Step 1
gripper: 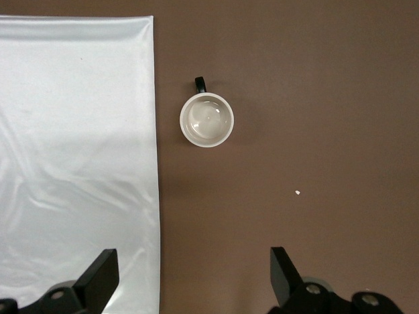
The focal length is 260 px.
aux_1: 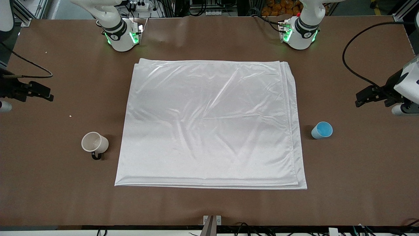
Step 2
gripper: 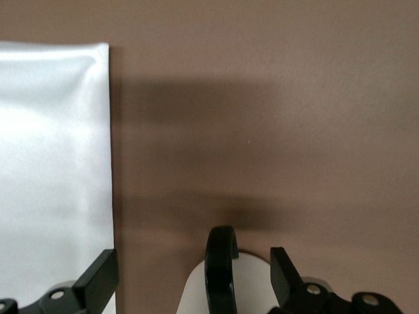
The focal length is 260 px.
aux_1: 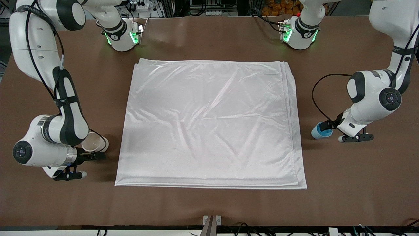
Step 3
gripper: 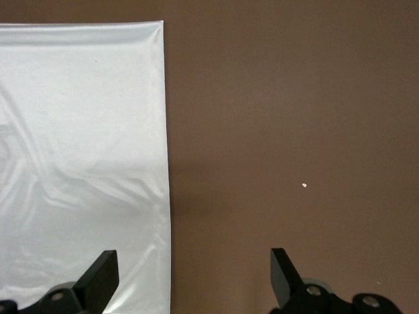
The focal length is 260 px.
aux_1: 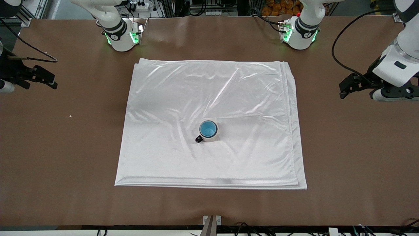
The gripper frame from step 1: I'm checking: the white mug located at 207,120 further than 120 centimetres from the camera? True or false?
false
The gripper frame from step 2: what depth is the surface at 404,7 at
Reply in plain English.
Relative to the camera, the surface at 404,7 sits at a depth of 18 centimetres.
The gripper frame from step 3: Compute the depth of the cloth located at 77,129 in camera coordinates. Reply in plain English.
The cloth located at 77,129 sits 58 centimetres from the camera.
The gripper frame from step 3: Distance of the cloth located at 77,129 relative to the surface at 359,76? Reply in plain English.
The surface at 359,76 and the cloth located at 77,129 are 63 centimetres apart.
